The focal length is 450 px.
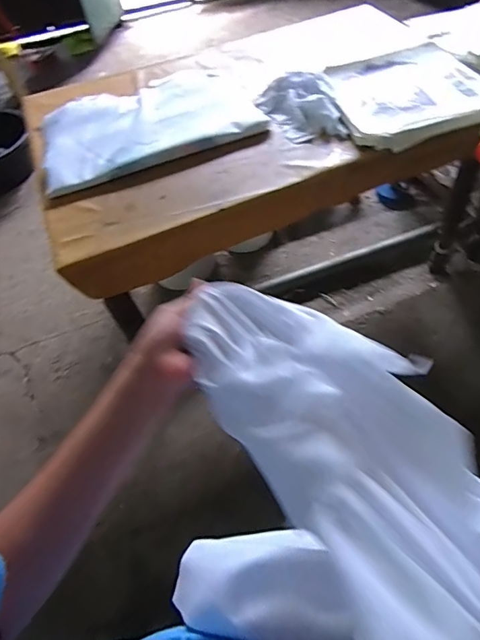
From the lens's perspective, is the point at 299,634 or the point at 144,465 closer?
the point at 299,634

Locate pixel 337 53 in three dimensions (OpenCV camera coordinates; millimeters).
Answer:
(337, -923, 1436)

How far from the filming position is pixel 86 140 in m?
1.108

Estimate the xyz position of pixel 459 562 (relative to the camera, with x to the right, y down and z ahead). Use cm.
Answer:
(15.5, 16.8, 33.6)

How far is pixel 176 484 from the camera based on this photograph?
1.437m

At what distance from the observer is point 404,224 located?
6.398ft

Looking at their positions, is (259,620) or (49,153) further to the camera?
(49,153)

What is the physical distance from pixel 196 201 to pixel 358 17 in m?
1.065

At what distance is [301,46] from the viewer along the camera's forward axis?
1.421 metres

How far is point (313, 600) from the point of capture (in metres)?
0.412

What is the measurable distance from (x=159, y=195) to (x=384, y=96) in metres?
0.649

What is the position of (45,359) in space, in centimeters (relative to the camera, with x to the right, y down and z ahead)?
(-70.9, 13.1, 173.0)

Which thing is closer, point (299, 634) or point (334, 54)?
point (299, 634)

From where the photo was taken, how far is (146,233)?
0.965 meters

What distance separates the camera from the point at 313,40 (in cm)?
143.6

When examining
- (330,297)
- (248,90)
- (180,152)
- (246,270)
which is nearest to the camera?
(180,152)

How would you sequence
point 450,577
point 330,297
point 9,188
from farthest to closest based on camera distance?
point 9,188
point 330,297
point 450,577

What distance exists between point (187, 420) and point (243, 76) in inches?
41.34

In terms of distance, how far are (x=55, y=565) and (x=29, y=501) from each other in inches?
2.08

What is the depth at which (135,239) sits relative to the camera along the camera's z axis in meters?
0.962

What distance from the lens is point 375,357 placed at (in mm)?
414

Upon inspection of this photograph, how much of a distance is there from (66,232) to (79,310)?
986 millimetres

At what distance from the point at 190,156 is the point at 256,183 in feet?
0.621
